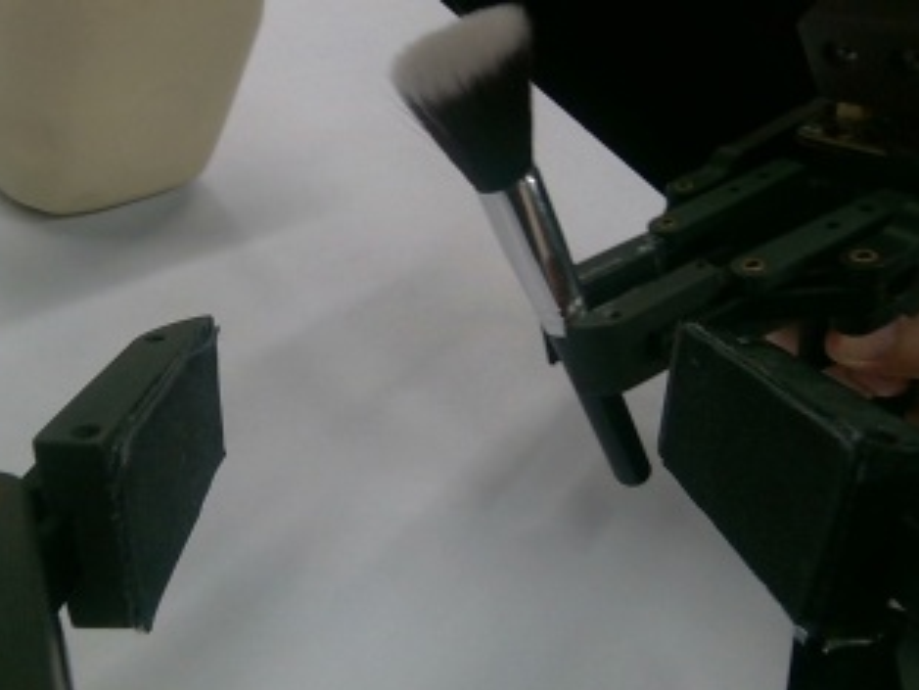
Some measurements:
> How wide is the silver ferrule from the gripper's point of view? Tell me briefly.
Somewhere near 13 millimetres.
